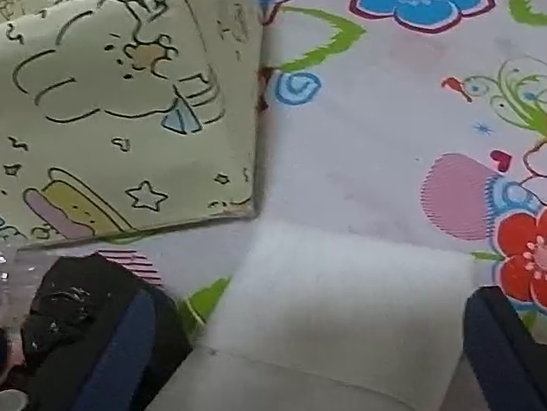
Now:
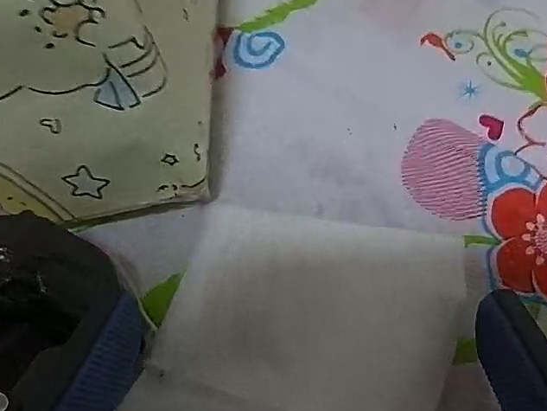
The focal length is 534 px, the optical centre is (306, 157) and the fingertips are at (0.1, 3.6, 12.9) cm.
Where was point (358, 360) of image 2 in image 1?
[379, 349]
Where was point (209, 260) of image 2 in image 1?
[253, 266]
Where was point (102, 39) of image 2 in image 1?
[173, 73]
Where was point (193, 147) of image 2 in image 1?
[242, 170]
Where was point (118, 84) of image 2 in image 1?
[184, 112]
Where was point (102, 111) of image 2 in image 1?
[167, 134]
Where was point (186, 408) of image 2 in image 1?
[233, 380]
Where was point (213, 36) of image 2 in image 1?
[258, 75]
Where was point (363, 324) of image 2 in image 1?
[385, 321]
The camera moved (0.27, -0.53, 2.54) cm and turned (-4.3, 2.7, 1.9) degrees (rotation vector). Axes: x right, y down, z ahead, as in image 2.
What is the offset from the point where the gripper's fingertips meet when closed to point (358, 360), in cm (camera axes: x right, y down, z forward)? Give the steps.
Same point in image 1: (379, 349)
Lens distortion: large, but it has little effect on this depth
Corrected for the turn = (379, 349) rotated by (4.3, -2.7, -1.9) degrees = (358, 302)
Shift in y = 302 - 360 = -58 px
Pixels from centre = 302 - 157 = 145 px
Depth = (focal length * move down - pixels from centre * move ahead) / shift = (534 * (-0.53) - 145 * 2.54) / (-58) = (-283.02 - 368.3) / (-58) = -651.32 / (-58) = 11.2 cm
Right of the camera ≈ 1.1 cm
Down from the camera ≈ 4.5 cm
Offset = (right, down, depth) - fingertips = (1.1, 4.5, 11.2) - (0.1, 3.6, 12.9) = (1.0, 0.9, -1.7) cm
Would the fingertips close on that exact spot? yes
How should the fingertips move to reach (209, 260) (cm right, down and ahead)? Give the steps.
Same point in image 1: (253, 266)
Lens distortion: small
Corrected for the turn = (253, 266) rotated by (4.3, -2.7, -1.9) degrees = (231, 227)
Shift in y = 227 - 260 = -33 px
Pixels from centre = 227 - 157 = 70 px
Depth = (focal length * move down - pixels from centre * move ahead) / shift = (534 * (-0.53) - 70 * 2.54) / (-33) = (-283.02 - 177.8) / (-33) = -460.82 / (-33) = 14.0 cm
Right of the camera = (x - centre x) * depth / focal length = (209 - 306) * 14.0 / 534 = -2.5 cm
Down from the camera = (y - centre y) * depth / focal length = (260 - 157) * 14.0 / 534 = 2.7 cm
Offset = (right, down, depth) - fingertips = (-2.5, 2.7, 14.0) - (0.1, 3.6, 12.9) = (-2.6, -0.9, 1.1) cm
Would the fingertips close on that exact spot? maybe
